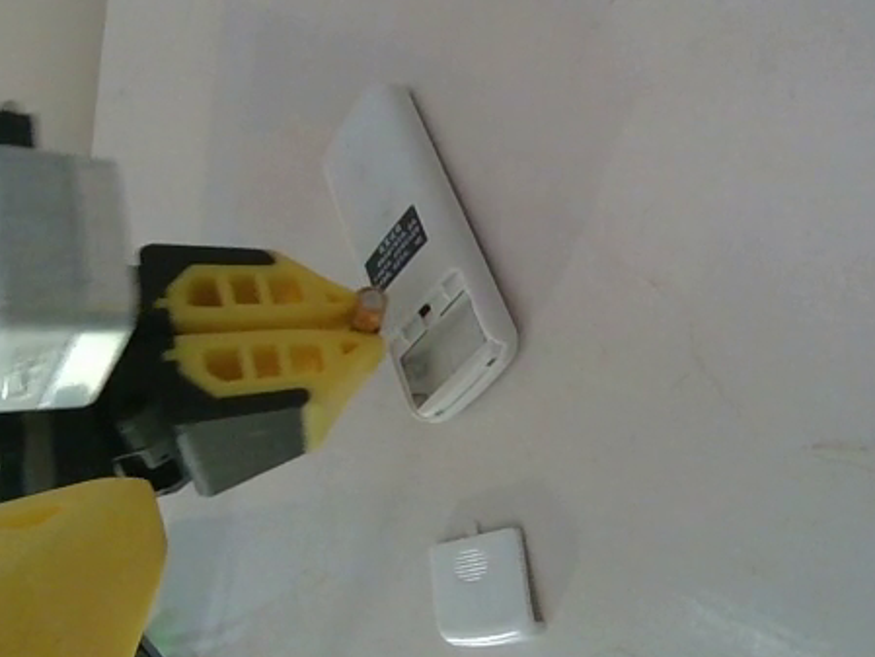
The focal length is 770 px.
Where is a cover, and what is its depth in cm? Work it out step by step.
Position in the image: (484, 585)
Edge pixels: (470, 536), (494, 646)
Apparent span = sqrt((494 - 470)^2 + (646 - 536)^2) = 113 px
True span: about 3.6 cm
Depth = focal length * true span / apparent span = 770 * 3.6 / 113 = 24.5 cm
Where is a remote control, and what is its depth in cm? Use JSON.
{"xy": [408, 215], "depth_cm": 28.1}
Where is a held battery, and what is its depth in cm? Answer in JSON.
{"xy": [369, 307], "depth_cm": 23.1}
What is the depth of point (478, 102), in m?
0.285
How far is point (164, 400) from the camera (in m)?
0.191
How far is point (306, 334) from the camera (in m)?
0.225
